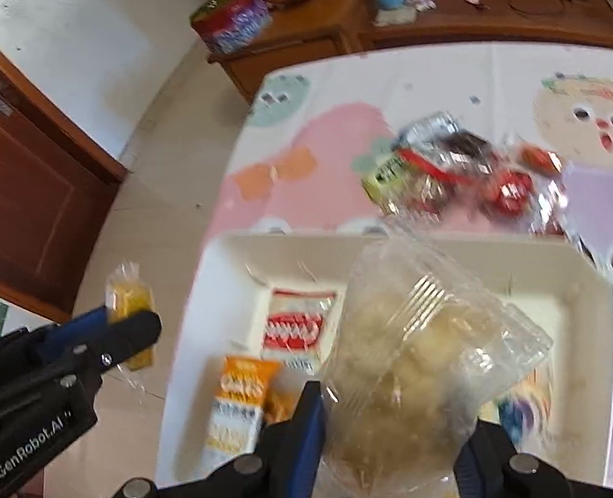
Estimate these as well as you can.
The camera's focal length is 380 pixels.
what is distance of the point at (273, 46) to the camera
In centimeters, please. 107.4
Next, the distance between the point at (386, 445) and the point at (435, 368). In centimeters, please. 2.8
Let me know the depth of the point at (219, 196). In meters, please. 0.484
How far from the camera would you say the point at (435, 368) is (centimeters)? 9.4
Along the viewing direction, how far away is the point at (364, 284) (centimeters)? 11.5
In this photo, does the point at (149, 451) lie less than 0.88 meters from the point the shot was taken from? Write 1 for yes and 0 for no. 0
